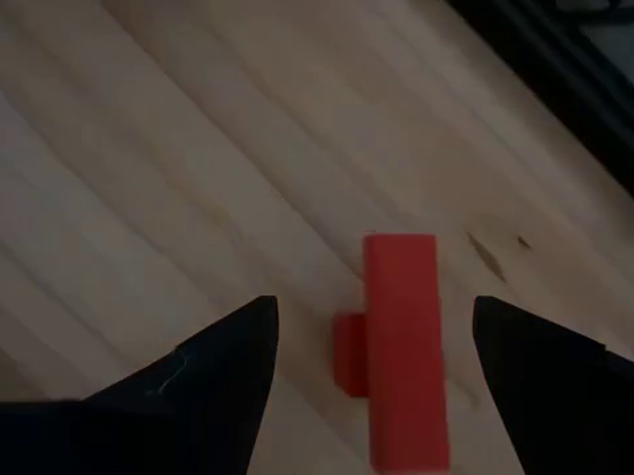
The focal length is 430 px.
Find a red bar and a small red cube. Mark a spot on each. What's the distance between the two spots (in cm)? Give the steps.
Red bar: at (403, 346), depth ~ 13.5 cm
Small red cube: at (348, 355), depth ~ 15.3 cm
Difference across the image ~ 1.9 cm
Depth difference = 15.3 - 13.5 = 1.8 cm
Distance = sqrt(difference across the image**2 + depth difference**2) = sqrt(1.9**2 + 1.8**2) = 2.6 cm
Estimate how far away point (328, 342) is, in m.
0.176
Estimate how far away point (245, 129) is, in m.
0.184
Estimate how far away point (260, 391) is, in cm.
9.1
